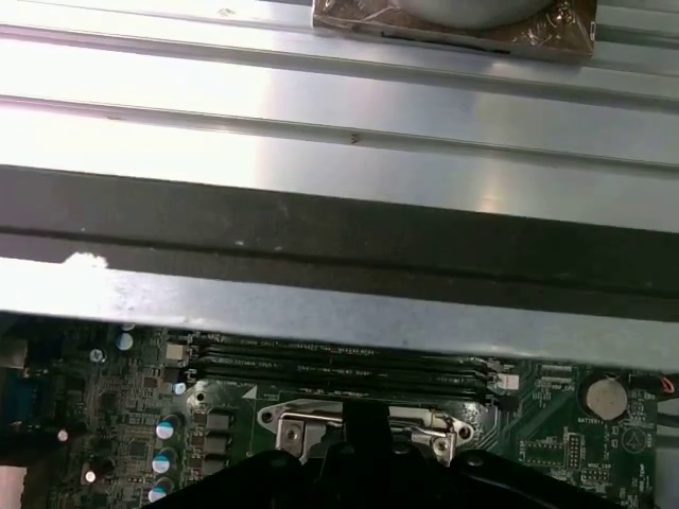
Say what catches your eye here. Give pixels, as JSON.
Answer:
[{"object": "case wall", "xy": [340, 308]}]

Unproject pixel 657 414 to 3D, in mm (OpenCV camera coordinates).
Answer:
(158, 76, 205)

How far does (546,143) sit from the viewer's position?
0.238 metres

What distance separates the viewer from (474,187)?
0.235 m

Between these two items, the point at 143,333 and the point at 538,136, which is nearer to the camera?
the point at 143,333

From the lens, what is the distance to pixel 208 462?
18.9 centimetres

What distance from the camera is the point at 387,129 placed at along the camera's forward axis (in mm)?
236

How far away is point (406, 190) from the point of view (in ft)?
0.769

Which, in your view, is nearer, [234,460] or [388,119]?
[234,460]

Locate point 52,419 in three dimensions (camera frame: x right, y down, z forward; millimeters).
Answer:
(-132, 74, 193)

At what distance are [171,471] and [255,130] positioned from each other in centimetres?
17.8

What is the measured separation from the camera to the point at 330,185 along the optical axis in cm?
23.3

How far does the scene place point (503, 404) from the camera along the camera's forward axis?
0.612 ft

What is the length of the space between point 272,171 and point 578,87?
0.599 feet

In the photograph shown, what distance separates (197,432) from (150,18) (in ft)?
0.728

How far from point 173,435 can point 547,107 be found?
26.3 cm

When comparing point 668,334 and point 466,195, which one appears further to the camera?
point 466,195

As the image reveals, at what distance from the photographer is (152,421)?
7.67 inches
